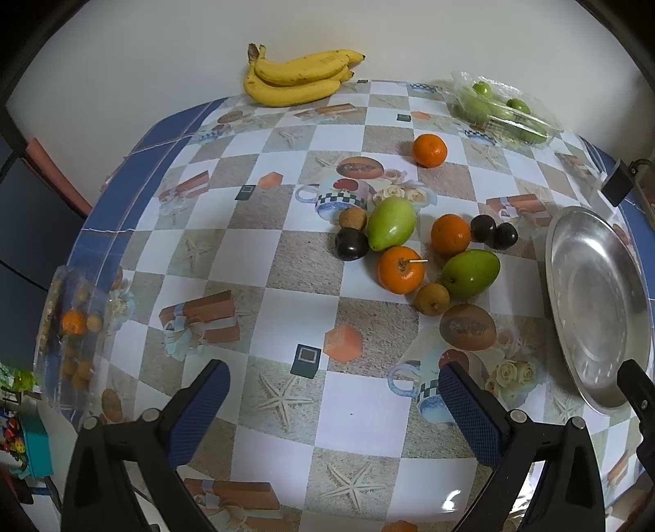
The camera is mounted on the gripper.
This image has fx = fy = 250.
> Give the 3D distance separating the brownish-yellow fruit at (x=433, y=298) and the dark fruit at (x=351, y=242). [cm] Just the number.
7.9
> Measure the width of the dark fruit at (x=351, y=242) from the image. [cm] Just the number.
2.8
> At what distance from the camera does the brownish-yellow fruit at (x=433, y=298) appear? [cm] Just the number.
17.7
